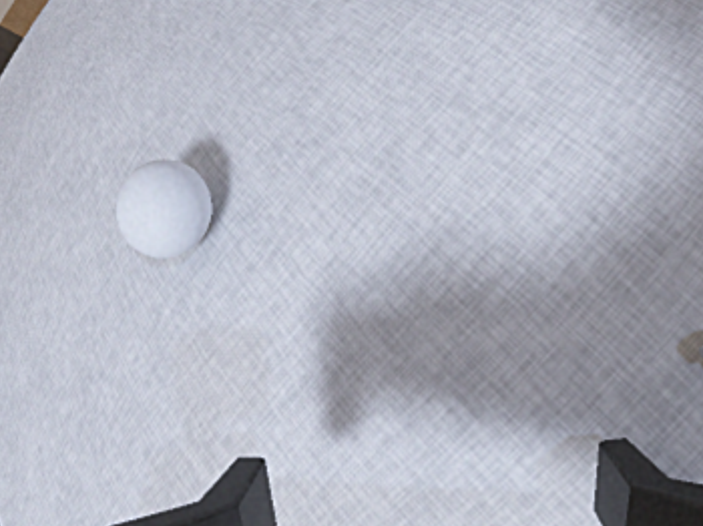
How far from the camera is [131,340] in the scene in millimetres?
233

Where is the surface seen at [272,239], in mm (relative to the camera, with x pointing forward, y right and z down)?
(202, -30, -9)

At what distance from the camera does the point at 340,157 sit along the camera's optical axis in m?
0.195

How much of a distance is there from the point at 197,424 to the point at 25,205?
0.235 meters

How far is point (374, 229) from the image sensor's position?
18.0 cm

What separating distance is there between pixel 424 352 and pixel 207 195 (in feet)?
0.350

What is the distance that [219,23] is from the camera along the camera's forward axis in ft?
0.841

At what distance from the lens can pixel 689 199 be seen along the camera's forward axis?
0.428ft

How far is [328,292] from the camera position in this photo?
18.4 centimetres

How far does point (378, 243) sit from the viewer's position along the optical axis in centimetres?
17.8

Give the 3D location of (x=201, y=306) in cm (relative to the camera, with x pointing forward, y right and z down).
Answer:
(21.4, -6.1, 1.7)

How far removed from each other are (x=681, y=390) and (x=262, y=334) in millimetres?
142

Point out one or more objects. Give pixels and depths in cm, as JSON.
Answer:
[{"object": "ball", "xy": [163, 207], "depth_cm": 19.0}]

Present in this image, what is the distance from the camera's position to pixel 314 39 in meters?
0.217

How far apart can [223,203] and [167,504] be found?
0.130 meters
